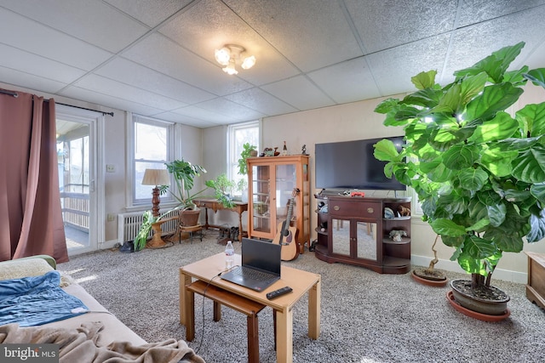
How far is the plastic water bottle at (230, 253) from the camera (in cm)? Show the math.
Edge pixels: (228, 240), (230, 268)
Real size parallel to the image plane ~ 23.0 cm
Size in pixels = sqrt((230 - 228)**2 + (268 - 240)**2) = 28 px
Focal length ~ 220 px
Distance = focal length * real size / size in pixels = 220 * 23.0 / 28 = 180.7 cm
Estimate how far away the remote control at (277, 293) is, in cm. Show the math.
Edge pixels: (266, 298), (292, 288)
Real size parallel to the image plane ~ 16.0 cm
Size in pixels = sqrt((292 - 266)**2 + (298 - 288)**2) = 28 px
Distance = focal length * real size / size in pixels = 220 * 16.0 / 28 = 125.7 cm
